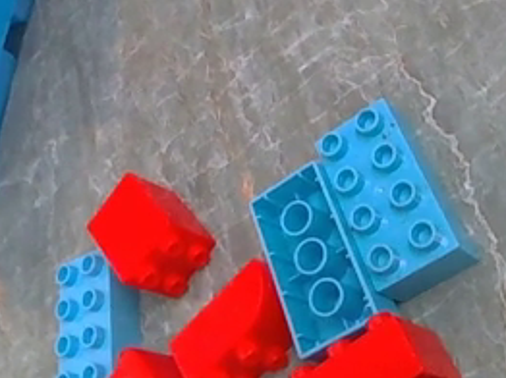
If the blue brick located at x=394, y=197 and the red brick located at x=153, y=232 swapped places, which way would the blue brick located at x=394, y=197 have to move across the image, left or right?
Left
If the robot grabbed the red brick located at x=153, y=232 when it meant to grab the blue brick located at x=394, y=197, did it err to the right or left?
Left
